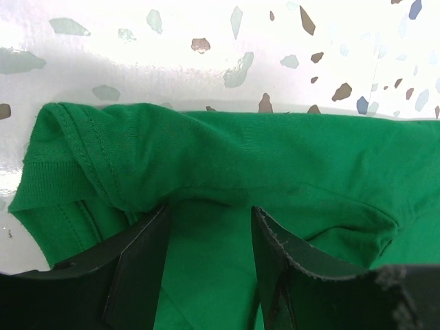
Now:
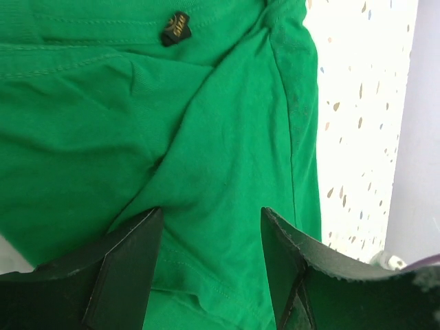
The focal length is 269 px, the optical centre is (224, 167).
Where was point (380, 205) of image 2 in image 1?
out of view
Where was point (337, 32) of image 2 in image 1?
out of view
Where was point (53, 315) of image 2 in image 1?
on the gripper
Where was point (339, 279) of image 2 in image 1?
on the gripper
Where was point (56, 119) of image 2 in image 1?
out of view
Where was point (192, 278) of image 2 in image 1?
out of view
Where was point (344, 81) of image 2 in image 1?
out of view
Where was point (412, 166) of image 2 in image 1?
out of view
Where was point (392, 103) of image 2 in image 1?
out of view
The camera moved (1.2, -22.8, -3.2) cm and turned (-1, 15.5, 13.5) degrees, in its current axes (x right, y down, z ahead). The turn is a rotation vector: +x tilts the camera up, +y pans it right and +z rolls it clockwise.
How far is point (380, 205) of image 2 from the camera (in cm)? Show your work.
Same point in image 1: out of view, so can't triangulate
Depth by eye ≈ 54.5 cm
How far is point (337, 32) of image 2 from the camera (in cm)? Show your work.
Same point in image 1: out of view, so can't triangulate
Depth by eye ≈ 27.7 cm
